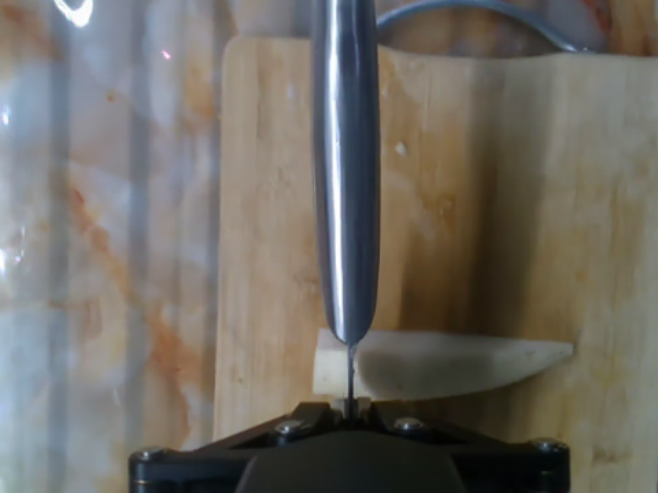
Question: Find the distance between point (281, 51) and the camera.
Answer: 30.1 cm

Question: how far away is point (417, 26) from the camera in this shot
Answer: 31.2 cm

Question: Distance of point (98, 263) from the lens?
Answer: 32.9 cm

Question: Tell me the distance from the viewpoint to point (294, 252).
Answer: 31.2 cm

